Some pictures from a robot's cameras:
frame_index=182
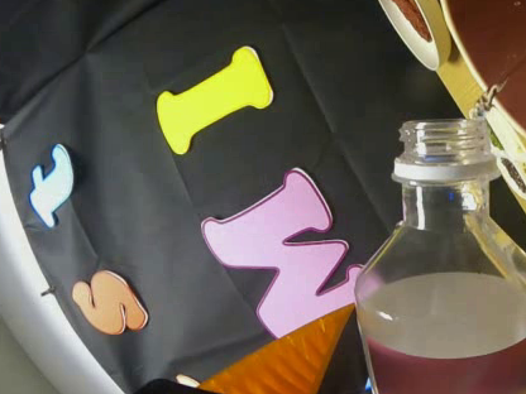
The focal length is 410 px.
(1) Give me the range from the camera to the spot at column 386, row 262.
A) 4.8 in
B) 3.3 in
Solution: A
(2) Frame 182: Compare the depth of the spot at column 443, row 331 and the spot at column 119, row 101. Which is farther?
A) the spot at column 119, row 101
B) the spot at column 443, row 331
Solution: A
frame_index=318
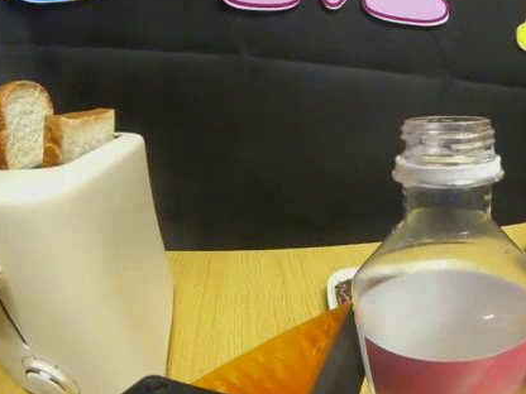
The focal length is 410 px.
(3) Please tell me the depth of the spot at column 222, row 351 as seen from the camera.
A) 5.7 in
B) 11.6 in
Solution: B
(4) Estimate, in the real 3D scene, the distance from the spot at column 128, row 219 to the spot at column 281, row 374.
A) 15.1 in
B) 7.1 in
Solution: B
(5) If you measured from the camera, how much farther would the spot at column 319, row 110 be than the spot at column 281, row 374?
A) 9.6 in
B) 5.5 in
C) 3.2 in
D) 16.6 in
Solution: D
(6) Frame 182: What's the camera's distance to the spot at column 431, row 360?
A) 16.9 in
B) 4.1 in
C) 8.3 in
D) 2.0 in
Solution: B
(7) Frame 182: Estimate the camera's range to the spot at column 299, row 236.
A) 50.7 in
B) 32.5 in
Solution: B
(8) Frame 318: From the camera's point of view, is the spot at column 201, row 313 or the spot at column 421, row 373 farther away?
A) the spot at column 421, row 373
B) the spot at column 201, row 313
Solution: B
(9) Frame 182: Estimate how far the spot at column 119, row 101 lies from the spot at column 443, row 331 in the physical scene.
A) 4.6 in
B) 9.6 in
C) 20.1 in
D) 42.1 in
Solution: D
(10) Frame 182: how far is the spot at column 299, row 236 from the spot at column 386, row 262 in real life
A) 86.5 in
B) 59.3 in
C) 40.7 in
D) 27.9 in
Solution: D
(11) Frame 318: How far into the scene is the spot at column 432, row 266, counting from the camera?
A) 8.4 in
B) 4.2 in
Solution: B
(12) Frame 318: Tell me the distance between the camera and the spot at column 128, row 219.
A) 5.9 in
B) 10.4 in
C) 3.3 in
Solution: B
